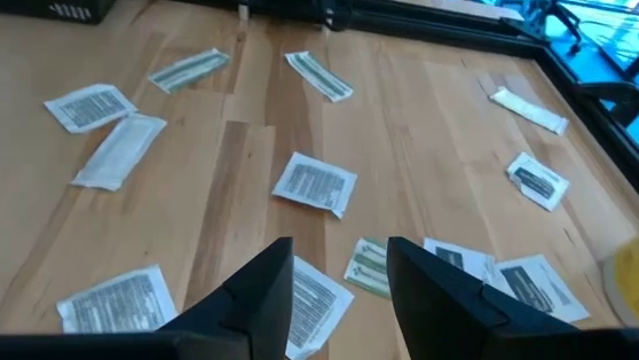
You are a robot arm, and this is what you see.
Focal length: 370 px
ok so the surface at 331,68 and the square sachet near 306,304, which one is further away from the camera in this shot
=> My answer is the surface at 331,68.
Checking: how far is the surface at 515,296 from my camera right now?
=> About 26.5 centimeters from the camera.
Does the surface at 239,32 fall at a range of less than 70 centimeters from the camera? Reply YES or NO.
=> YES.
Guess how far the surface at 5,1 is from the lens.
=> Maybe 37.4 centimeters.
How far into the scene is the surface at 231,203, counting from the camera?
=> I'd say 27.6 centimeters.
